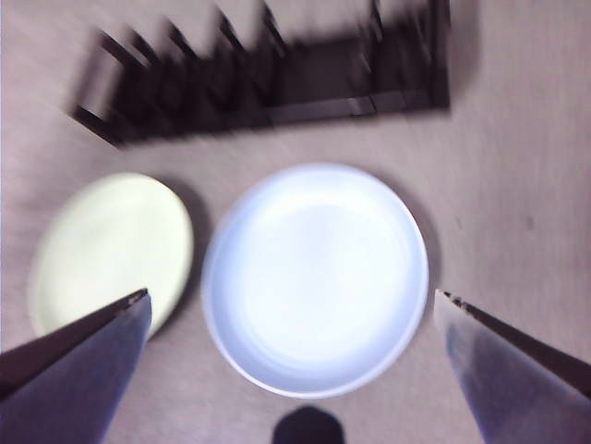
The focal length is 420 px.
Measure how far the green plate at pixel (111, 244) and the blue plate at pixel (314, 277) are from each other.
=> 250 millimetres
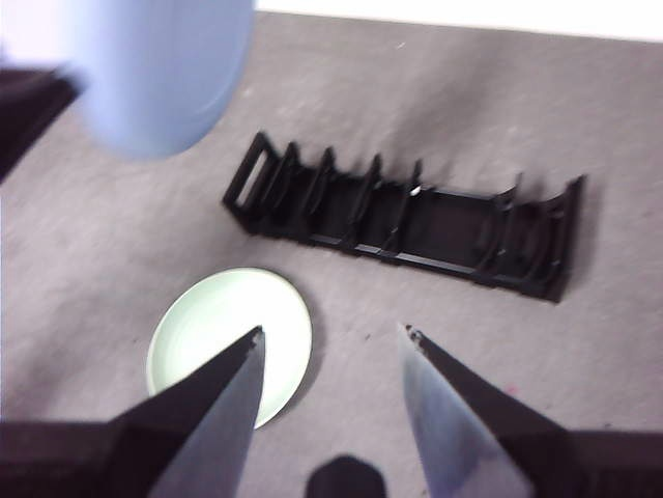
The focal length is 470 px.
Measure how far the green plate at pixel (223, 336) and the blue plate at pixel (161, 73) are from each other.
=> 400 millimetres
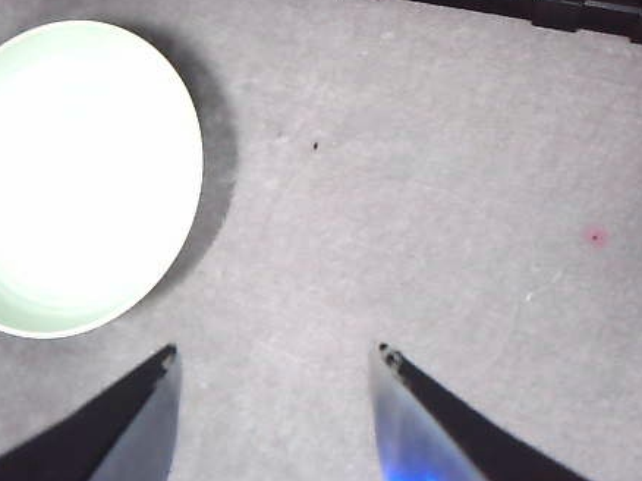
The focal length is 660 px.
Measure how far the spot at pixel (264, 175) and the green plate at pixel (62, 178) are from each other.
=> 141 millimetres
